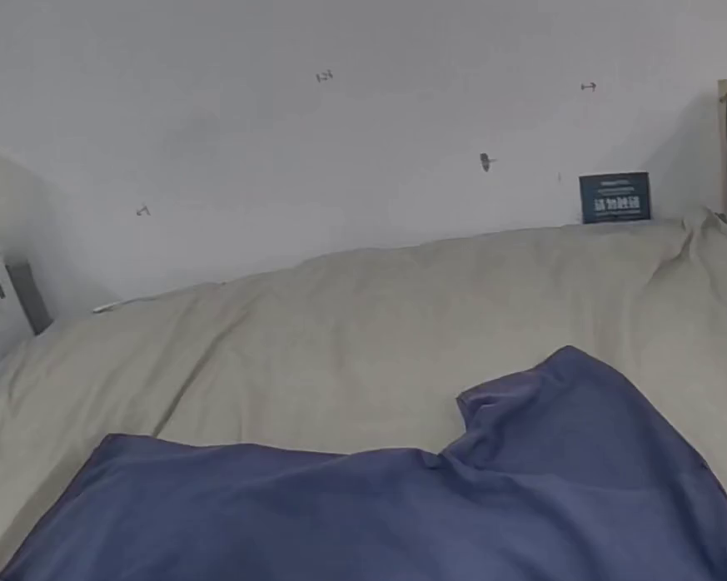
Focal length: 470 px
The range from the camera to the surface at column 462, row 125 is 1075 millimetres.
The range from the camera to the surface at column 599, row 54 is 941 millimetres.
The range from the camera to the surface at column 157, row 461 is 459 millimetres.
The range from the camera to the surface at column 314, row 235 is 1246 millimetres.
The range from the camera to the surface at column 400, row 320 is 686 millimetres.
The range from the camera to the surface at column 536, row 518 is 293 millimetres.
